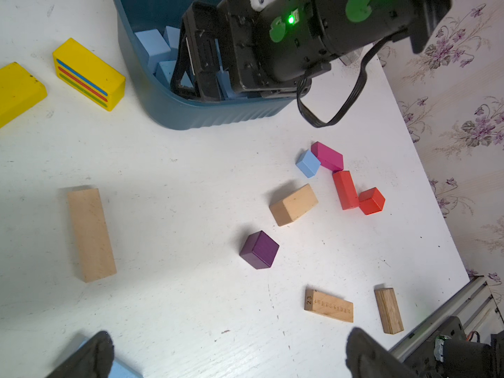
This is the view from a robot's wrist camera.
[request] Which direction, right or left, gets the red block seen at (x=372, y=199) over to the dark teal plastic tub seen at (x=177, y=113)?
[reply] Left.
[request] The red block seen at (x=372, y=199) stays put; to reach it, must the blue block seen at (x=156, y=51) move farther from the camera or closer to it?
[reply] Farther.
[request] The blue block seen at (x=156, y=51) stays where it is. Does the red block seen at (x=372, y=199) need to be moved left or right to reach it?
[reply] Left.
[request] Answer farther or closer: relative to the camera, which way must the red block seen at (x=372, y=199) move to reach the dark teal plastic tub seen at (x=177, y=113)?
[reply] Closer.
